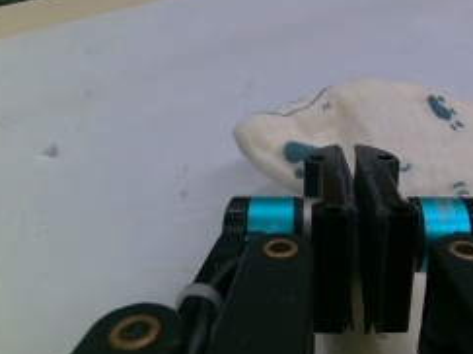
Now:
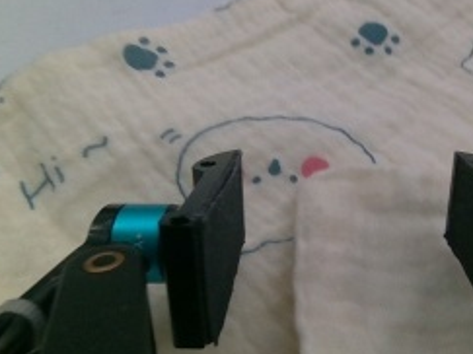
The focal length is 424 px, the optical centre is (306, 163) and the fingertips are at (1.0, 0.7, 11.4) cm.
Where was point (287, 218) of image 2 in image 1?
out of view
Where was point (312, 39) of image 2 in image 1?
out of view
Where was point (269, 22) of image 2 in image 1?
out of view
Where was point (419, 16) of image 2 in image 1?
out of view
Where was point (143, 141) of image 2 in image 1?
[438, 182]
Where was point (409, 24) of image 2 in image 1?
out of view
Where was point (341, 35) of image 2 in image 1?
out of view
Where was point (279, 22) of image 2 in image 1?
out of view
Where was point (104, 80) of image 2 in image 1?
[413, 113]
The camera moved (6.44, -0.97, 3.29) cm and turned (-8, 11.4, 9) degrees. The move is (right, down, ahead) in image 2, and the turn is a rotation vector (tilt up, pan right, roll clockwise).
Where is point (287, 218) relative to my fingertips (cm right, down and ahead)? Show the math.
Match in image 1: out of view, so can't triangulate
Depth by eye: about 11.9 cm
Right of the camera = (x - centre x) * depth / focal length = (287 - 306) * 11.9 / 424 = -0.5 cm
Down from the camera = (y - centre y) * depth / focal length = (218 - 163) * 11.9 / 424 = 1.5 cm
Offset = (right, down, depth) - fingertips = (-0.5, 1.5, 11.9) - (1.0, 0.7, 11.4) = (-1.5, 0.8, 0.5) cm
Between the fingers? yes
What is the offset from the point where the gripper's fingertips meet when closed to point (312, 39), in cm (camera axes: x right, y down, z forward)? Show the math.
Match in image 1: out of view, so can't triangulate
Depth by eye: about 16.0 cm
Right of the camera = (x - centre x) * depth / focal length = (312 - 306) * 16.0 / 424 = 0.2 cm
Down from the camera = (y - centre y) * depth / focal length = (39 - 163) * 16.0 / 424 = -4.7 cm
Offset = (right, down, depth) - fingertips = (0.2, -4.7, 16.0) - (1.0, 0.7, 11.4) = (-0.8, -5.4, 4.6) cm
Between the fingers? no
